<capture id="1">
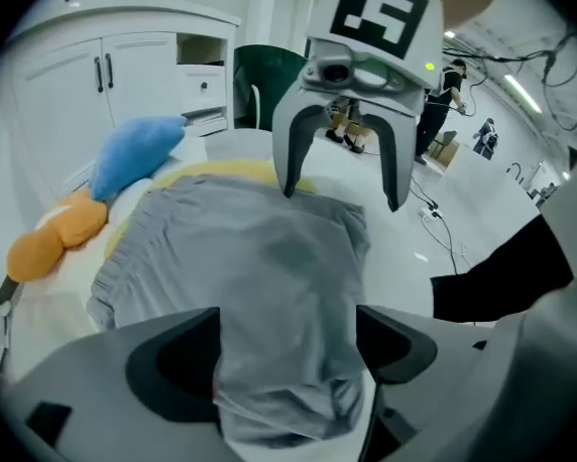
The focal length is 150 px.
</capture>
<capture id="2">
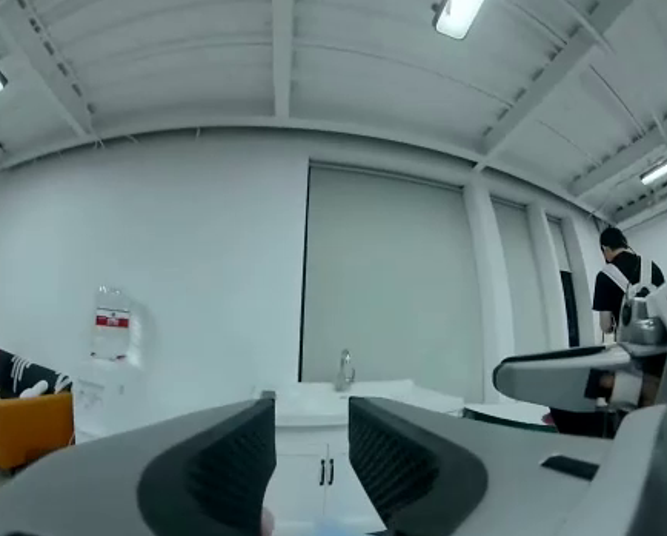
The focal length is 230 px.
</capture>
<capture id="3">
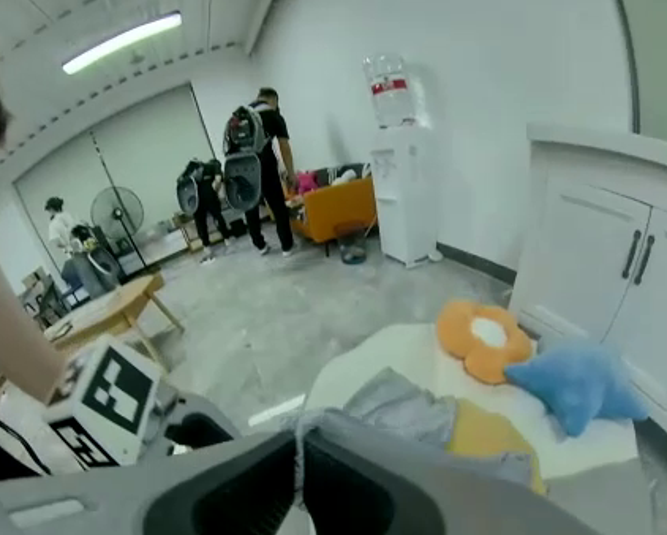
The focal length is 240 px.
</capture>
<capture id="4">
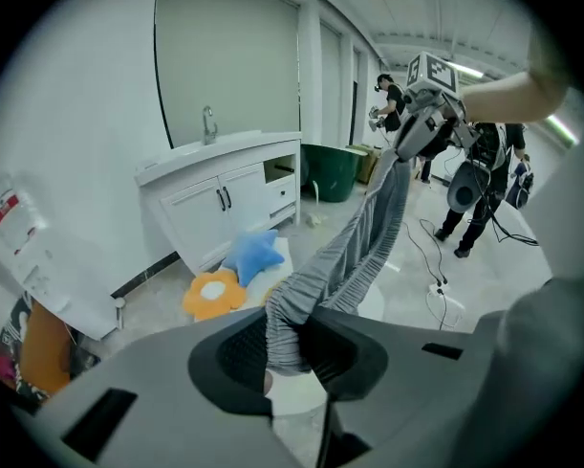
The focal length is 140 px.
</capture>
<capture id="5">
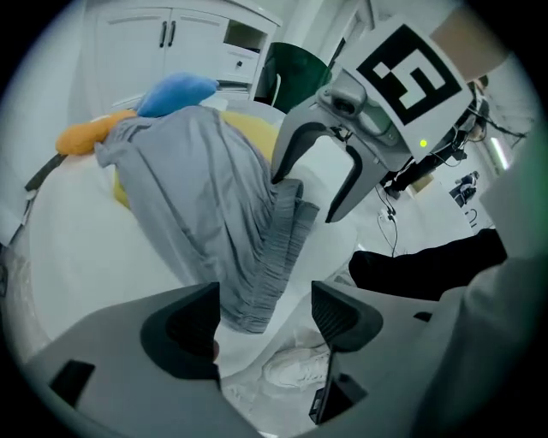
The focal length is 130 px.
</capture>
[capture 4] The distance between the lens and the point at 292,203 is 119 centimeters.
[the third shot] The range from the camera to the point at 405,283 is 144 centimeters.
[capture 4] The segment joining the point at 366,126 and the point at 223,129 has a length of 295 centimeters.
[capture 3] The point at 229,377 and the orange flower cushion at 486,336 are 102 centimeters apart.
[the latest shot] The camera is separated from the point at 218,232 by 14 centimeters.
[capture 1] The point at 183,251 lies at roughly 13 centimeters from the camera.
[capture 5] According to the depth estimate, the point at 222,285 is 12 centimeters from the camera.
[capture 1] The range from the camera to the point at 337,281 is 14 centimeters.
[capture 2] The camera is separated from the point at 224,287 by 134 centimeters.
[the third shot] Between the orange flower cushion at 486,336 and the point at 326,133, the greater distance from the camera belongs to the point at 326,133.
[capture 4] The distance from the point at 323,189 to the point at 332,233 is 56 centimeters.
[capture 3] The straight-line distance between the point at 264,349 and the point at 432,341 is 79 centimeters.
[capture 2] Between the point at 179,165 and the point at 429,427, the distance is 208 centimeters.
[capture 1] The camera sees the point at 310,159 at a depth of 33 centimeters.
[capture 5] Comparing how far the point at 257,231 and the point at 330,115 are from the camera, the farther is the point at 257,231.
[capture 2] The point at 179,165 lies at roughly 151 centimeters from the camera.
